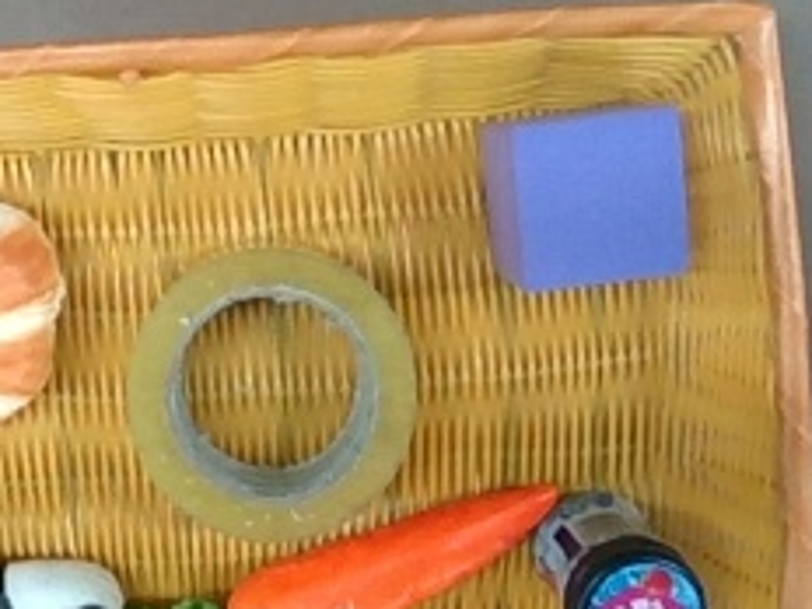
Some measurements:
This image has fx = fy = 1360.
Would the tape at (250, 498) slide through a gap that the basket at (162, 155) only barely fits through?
yes
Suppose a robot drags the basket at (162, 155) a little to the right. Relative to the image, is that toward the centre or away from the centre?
toward the centre
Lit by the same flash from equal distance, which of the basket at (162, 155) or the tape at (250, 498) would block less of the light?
the tape
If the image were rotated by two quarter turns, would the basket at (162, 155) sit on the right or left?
right
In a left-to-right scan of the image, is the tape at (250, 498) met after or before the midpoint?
before
